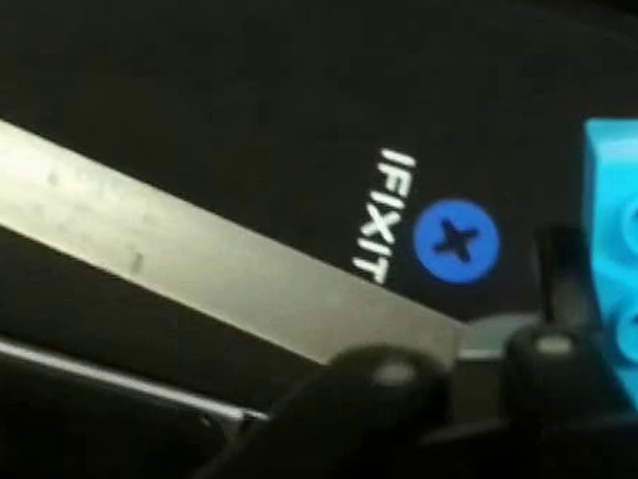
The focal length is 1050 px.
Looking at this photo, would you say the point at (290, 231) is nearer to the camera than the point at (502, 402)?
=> No
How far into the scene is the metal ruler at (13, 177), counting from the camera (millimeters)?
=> Approximately 298 mm.
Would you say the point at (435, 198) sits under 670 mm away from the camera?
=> Yes
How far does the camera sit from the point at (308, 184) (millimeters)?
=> Roughly 285 mm from the viewpoint.
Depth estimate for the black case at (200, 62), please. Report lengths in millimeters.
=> The camera is 285 mm from the black case at (200, 62).
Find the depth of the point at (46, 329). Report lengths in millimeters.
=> Looks like 317 mm.
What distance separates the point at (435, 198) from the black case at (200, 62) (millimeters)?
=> Approximately 71 mm.
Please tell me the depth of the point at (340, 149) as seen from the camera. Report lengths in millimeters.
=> 281 mm, roughly.
